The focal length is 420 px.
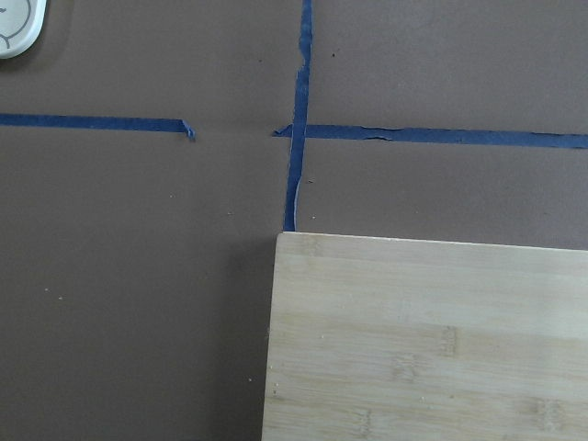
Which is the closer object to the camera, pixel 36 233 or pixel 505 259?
pixel 505 259

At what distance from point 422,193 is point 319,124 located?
90 mm

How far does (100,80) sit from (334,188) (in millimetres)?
208

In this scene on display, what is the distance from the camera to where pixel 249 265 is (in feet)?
1.01

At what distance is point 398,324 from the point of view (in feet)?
0.91

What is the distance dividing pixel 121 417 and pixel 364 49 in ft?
1.06

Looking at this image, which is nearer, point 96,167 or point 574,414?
point 574,414

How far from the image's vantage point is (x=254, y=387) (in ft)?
0.98

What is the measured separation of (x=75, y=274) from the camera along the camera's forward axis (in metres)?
0.33

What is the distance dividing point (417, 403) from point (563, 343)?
9.8 cm

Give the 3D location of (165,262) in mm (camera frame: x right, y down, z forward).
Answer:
(-96, 32, 317)

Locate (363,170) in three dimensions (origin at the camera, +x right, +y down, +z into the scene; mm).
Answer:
(49, -35, 306)

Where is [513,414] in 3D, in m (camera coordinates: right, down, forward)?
(0.135, 0.121, 0.262)

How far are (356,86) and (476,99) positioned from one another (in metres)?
0.09

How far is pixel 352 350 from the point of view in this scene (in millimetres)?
278

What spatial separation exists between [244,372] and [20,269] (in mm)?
194

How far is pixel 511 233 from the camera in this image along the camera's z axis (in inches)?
11.36

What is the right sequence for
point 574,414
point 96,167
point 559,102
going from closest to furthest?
1. point 574,414
2. point 559,102
3. point 96,167

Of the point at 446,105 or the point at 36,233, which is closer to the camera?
the point at 446,105

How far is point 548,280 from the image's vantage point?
0.887ft

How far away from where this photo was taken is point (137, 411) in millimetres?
307

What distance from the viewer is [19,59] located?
1.154 feet

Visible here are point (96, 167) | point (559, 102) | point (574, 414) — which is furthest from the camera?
point (96, 167)
